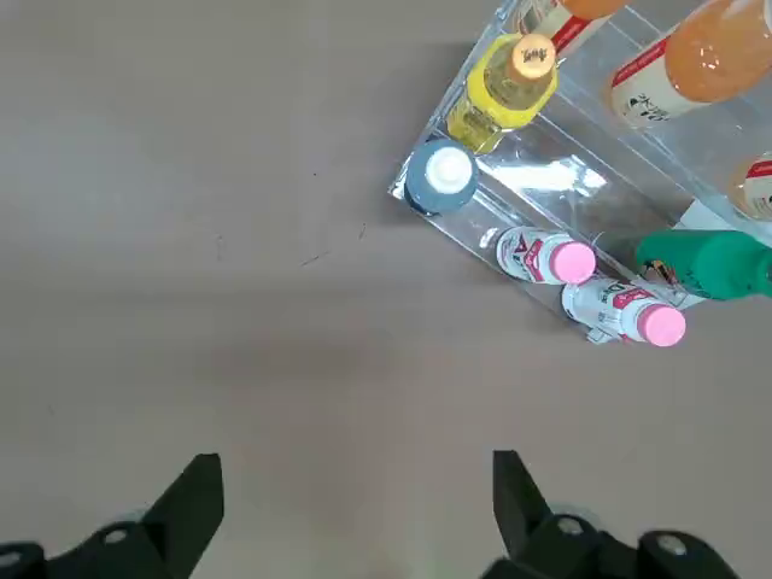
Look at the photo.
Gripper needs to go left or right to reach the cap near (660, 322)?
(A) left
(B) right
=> (B) right
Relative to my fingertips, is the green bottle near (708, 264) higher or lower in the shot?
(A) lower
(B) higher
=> (B) higher
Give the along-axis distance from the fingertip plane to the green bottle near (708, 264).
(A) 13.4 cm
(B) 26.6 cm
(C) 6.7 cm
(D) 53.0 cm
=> (B) 26.6 cm
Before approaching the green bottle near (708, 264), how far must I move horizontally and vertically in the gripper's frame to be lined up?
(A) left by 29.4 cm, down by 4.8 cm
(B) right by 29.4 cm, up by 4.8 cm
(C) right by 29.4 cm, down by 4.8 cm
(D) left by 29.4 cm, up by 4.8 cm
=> (B) right by 29.4 cm, up by 4.8 cm
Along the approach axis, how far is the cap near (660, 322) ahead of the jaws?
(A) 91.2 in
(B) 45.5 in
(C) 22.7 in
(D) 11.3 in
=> (D) 11.3 in
